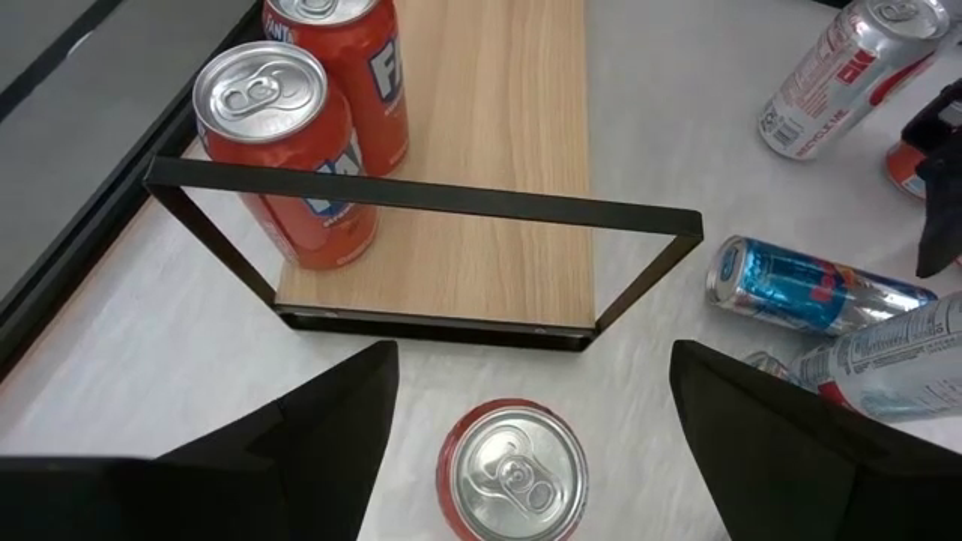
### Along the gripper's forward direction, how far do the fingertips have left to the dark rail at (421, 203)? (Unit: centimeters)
7.1 cm

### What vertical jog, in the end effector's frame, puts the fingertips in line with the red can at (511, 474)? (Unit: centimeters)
8.2 cm down

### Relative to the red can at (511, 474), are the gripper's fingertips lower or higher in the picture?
higher

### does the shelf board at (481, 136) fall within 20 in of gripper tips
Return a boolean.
true

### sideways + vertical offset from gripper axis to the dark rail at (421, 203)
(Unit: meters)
0.033 m to the left and 0.021 m up

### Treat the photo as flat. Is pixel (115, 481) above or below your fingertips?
below

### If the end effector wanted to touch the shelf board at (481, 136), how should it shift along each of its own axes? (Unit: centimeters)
1.4 cm to the left, 3.0 cm up and 26.8 cm forward

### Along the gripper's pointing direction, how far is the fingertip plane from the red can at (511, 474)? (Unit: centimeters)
5.5 cm

